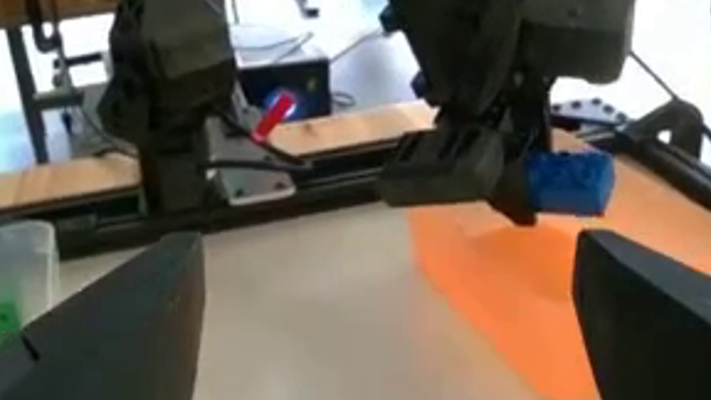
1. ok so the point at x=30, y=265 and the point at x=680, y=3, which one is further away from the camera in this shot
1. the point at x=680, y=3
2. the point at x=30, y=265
1.
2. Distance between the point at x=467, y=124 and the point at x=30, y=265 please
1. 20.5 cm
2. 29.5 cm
2.
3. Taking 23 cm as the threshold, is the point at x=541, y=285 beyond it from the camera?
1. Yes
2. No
1.
